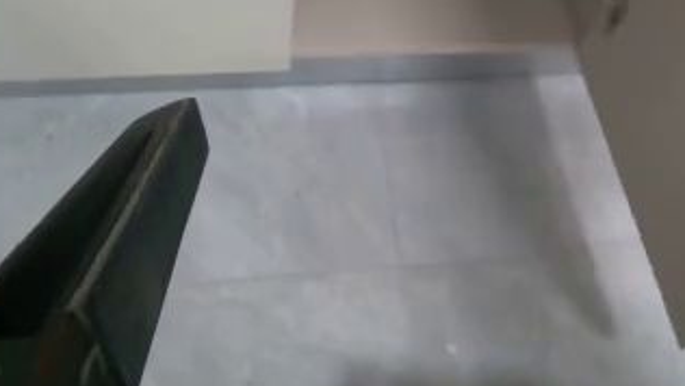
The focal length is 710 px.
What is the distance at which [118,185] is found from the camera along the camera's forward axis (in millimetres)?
112

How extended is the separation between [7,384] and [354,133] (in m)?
0.865

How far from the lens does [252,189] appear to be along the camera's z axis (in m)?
0.893

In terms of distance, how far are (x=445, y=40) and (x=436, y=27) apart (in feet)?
0.069

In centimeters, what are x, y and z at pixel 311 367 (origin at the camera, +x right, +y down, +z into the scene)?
(-3.2, 19.1, 80.5)

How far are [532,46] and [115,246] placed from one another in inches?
33.08

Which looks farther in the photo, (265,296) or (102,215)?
(265,296)

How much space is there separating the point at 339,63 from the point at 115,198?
765 mm

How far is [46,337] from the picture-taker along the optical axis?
0.086 m

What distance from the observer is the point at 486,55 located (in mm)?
882

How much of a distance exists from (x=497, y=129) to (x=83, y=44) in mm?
525

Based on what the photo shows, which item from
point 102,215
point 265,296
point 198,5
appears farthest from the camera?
point 265,296

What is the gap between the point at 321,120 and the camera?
0.940 m

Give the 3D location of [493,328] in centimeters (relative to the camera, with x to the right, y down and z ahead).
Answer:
(18.0, 15.9, 83.8)

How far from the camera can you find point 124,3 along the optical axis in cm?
70.4

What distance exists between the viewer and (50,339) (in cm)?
8.5

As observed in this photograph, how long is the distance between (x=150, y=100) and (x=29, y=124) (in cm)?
14.4

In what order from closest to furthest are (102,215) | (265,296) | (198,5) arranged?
(102,215)
(198,5)
(265,296)

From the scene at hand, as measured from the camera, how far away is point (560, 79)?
1002 millimetres

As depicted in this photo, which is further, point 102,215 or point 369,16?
point 369,16

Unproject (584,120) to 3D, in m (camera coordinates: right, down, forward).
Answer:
(0.344, -0.104, 0.975)

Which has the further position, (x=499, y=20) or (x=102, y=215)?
(x=499, y=20)

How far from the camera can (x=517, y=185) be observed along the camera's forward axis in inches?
36.33
